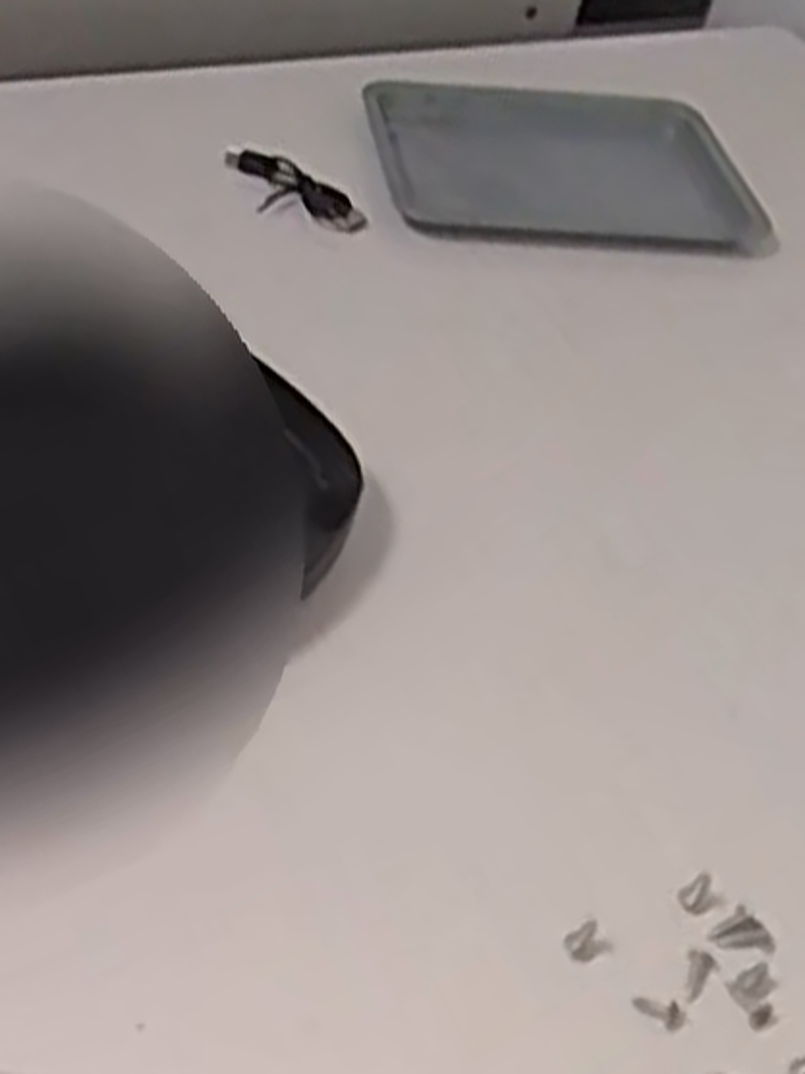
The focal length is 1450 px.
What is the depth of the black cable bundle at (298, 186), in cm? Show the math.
Endpoints: (225, 153), (366, 225)
Real size ≈ 6.9 cm
Size in pixels = √((366 - 225)² + (225 - 153)²) = 158 px
Distance from the camera = focal length · real size / size in pixels = 1450 · 6.9 / 158 = 63.3 cm
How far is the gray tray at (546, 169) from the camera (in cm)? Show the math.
Endpoints: (377, 153), (744, 179)
Real size ≈ 17.0 cm
Size in pixels = √((744 - 377)² + (179 - 153)²) = 368 px
Distance from the camera = focal length · real size / size in pixels = 1450 · 17.0 / 368 = 67.0 cm
